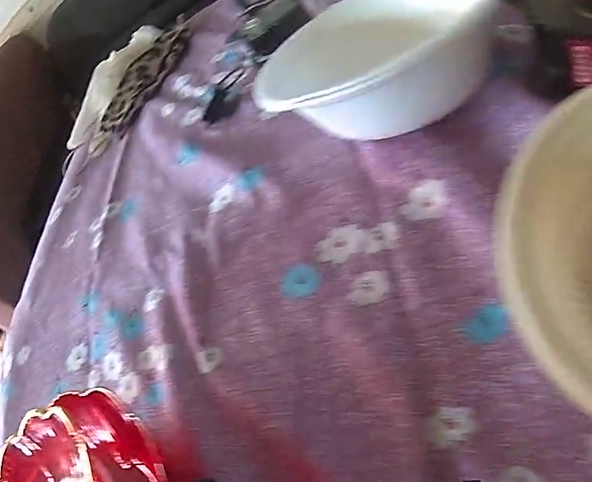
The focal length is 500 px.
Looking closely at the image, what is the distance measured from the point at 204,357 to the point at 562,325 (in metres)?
0.20

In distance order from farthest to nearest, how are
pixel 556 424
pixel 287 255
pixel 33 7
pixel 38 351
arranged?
pixel 33 7
pixel 38 351
pixel 287 255
pixel 556 424

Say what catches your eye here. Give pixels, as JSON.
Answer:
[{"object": "white bowl", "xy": [384, 48]}]

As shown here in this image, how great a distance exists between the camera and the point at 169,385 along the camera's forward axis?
282mm

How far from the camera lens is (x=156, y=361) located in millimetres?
302

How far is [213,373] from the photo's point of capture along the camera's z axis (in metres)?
0.27

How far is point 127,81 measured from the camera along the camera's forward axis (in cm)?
56.0

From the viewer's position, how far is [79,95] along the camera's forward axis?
1570mm

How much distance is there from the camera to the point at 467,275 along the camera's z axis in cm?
21.1

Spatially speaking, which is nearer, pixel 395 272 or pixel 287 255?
pixel 395 272

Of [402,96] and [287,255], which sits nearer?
[402,96]

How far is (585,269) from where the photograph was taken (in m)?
0.17

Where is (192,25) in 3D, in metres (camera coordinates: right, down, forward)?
(-0.138, -0.291, 0.601)

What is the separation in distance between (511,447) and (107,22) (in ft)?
5.31

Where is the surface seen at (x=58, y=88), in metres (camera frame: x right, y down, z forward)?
(-0.856, -0.598, 1.606)

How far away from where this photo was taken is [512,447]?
160mm

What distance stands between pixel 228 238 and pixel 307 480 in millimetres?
169

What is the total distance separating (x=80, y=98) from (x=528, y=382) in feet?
5.72
